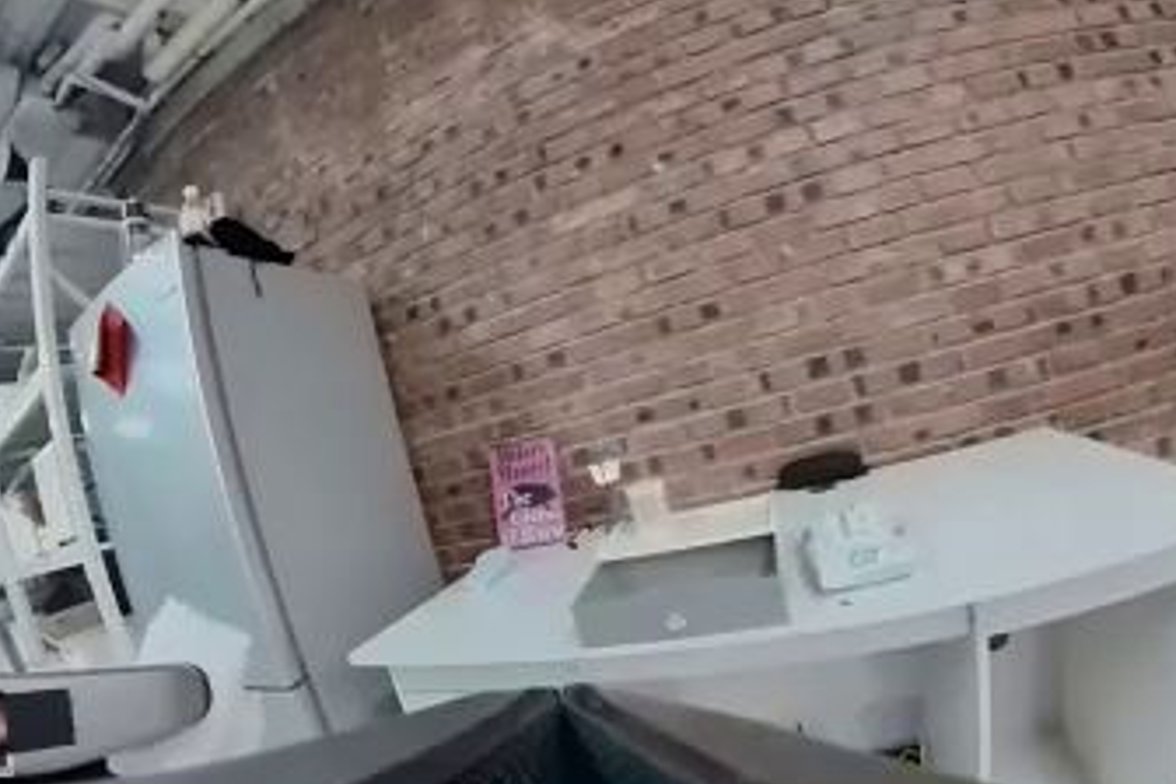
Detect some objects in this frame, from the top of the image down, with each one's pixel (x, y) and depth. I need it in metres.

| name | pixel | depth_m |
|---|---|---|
| white refrigerator | [250, 470] | 0.873 |
| pink book | [526, 484] | 1.214 |

